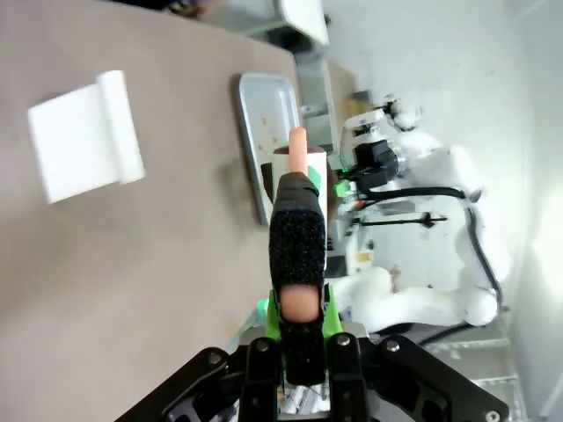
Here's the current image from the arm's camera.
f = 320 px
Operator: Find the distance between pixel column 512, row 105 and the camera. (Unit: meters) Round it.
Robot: 2.6 meters
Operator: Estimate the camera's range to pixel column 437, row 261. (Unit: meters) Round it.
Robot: 3.5 meters
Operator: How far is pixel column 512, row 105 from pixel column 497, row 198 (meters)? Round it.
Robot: 1.0 meters
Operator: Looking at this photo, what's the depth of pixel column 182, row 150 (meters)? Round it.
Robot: 0.5 meters
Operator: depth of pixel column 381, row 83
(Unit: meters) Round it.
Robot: 3.1 meters
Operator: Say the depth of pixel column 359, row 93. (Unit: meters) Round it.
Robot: 2.9 meters
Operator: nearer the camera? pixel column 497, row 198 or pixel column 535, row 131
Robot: Pixel column 535, row 131
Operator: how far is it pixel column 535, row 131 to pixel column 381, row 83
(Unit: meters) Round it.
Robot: 1.7 meters
